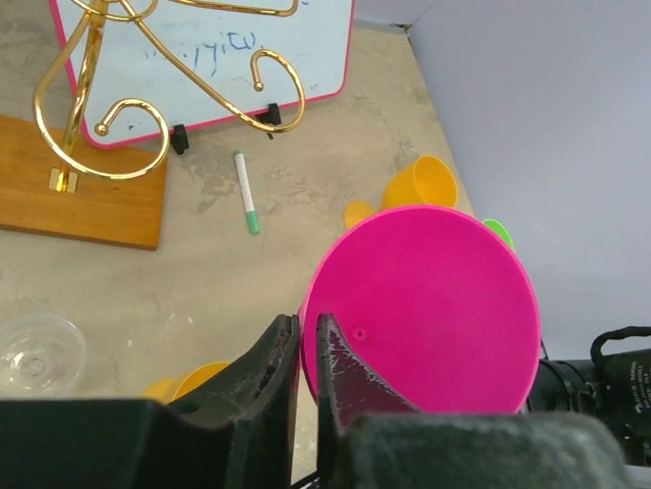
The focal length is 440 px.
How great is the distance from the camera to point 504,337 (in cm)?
15.5

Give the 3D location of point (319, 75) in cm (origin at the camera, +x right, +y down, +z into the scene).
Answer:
(-0.9, -26.2, 68.4)

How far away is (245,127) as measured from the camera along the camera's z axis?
2.144ft

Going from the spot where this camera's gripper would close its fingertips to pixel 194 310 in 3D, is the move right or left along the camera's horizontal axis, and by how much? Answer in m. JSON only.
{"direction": "left", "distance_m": 0.154}

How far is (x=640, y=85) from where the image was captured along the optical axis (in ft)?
2.236

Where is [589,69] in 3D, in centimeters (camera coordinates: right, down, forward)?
(44.9, -29.6, 73.3)

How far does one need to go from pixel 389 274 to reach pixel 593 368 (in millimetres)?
248

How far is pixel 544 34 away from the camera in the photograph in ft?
2.553

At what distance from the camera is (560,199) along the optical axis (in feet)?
2.650

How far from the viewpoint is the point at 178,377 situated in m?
0.503

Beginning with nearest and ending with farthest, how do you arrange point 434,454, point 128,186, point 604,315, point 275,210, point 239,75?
point 434,454, point 128,186, point 239,75, point 275,210, point 604,315

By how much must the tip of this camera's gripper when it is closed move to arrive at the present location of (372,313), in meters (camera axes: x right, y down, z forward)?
(0.026, 0.003, 0.039)

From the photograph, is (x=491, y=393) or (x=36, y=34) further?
(x=36, y=34)

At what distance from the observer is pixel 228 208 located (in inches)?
23.61

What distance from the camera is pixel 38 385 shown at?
42.9 centimetres

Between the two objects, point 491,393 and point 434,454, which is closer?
point 434,454

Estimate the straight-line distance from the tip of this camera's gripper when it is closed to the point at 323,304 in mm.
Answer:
19

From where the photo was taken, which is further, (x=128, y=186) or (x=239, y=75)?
(x=239, y=75)

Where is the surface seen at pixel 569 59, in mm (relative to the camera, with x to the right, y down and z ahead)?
(426, -322, 754)

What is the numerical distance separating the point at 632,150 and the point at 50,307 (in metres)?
0.856

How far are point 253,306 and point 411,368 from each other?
42.1 cm

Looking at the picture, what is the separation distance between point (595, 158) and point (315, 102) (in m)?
0.495

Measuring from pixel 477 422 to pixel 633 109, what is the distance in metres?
0.853

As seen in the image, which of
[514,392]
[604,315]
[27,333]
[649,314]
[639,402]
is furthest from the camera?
[604,315]

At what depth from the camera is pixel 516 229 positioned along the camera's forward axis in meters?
0.888

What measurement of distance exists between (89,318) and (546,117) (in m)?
0.806

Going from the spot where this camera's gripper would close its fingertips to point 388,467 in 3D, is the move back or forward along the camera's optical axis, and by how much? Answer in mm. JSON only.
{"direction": "back", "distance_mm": 118}
